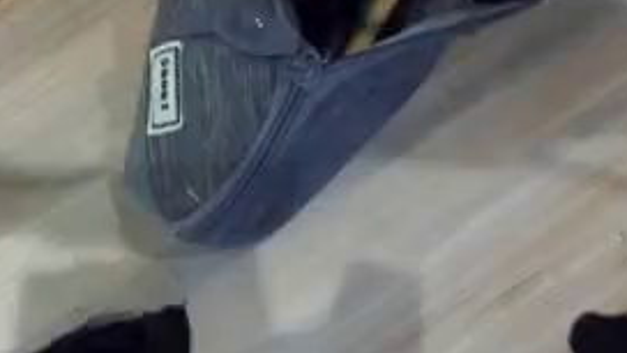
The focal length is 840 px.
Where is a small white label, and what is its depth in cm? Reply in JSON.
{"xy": [164, 58], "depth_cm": 35.3}
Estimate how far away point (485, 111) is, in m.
0.417
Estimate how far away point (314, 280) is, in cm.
40.7
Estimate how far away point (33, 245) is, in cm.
38.6
